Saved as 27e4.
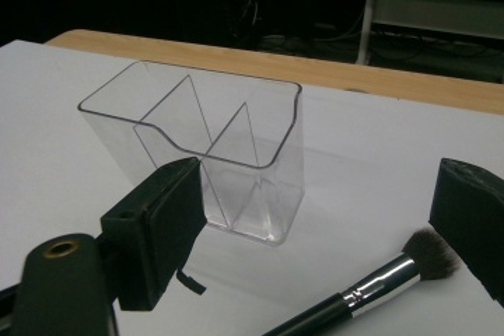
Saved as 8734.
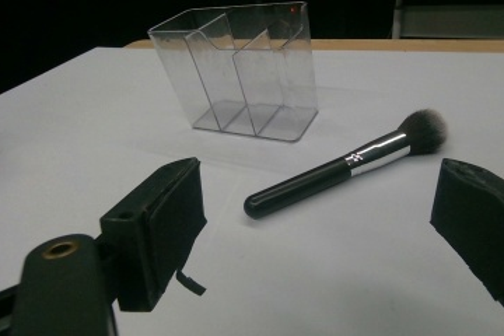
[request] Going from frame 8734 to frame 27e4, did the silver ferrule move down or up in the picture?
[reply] down
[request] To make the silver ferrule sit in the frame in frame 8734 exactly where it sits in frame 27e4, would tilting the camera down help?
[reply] no
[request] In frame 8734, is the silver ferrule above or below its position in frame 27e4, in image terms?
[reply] above
